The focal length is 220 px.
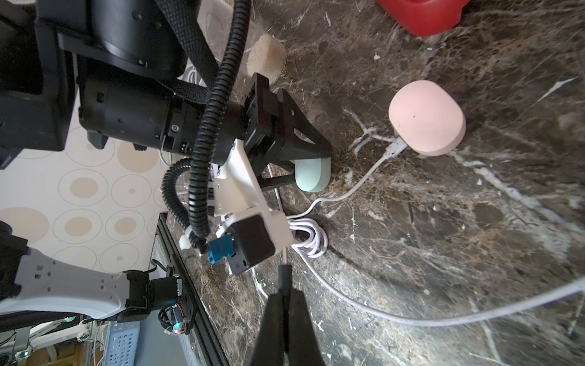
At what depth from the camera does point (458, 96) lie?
0.18 metres

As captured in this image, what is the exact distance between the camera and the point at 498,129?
16.0cm

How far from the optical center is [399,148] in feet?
0.64

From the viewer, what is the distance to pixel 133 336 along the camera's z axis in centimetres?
72.1

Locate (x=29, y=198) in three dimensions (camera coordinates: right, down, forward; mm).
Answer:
(-673, 36, 533)

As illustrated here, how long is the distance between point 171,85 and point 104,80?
0.130 ft

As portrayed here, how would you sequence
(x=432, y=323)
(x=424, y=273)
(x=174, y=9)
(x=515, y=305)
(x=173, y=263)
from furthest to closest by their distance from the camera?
1. (x=173, y=263)
2. (x=424, y=273)
3. (x=432, y=323)
4. (x=515, y=305)
5. (x=174, y=9)

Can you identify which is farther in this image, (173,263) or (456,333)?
(173,263)

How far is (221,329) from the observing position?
0.39 meters

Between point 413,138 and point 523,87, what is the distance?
0.07 m

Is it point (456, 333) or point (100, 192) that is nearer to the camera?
point (456, 333)

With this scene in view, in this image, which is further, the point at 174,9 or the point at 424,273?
the point at 424,273

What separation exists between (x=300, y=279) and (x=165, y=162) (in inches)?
24.40

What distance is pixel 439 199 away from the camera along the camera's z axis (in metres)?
0.18

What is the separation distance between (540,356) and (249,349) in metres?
0.32

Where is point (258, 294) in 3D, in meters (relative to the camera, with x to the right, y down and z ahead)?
(-0.052, 0.156, 0.329)

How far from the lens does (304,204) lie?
0.28 m

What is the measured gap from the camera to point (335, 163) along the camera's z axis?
25.5cm

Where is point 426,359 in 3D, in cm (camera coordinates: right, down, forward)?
(10.5, 12.9, 17.7)

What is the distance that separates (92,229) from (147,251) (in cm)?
17.9

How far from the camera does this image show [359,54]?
0.810ft

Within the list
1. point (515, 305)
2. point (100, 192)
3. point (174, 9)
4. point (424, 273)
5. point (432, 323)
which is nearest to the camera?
point (174, 9)

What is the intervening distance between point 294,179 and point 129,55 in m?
0.18
